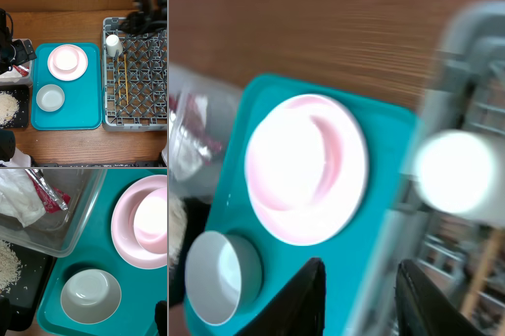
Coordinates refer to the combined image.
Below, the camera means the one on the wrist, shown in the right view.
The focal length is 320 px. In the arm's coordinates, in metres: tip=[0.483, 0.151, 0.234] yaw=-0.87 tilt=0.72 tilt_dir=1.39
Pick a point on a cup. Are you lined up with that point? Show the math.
Cup: pixel (479, 177)
Going straight down, the gripper lands at: (478, 220)
Offset right in the image ≈ 0.015 m
Offset up in the image ≈ 0.035 m
Image right, in the arm's axes = (cos(yaw), sin(yaw)) = (cos(-0.87), sin(-0.87)) = (0.645, -0.764)
Image up, in the arm's axes = (-sin(yaw), cos(yaw)) = (0.764, 0.645)
Move = offset right · image right + offset up · image up = 0.015 · (0.645, -0.764) + 0.035 · (0.764, 0.645) = (0.036, 0.011) m
Goal = tip + move = (0.483, 0.151) + (0.036, 0.011) = (0.519, 0.162) m
Distance to move = √(0.036² + 0.011²) = 0.038 m
Lined up (within 0.02 m)? 0.038 ≥ 0.02, so no
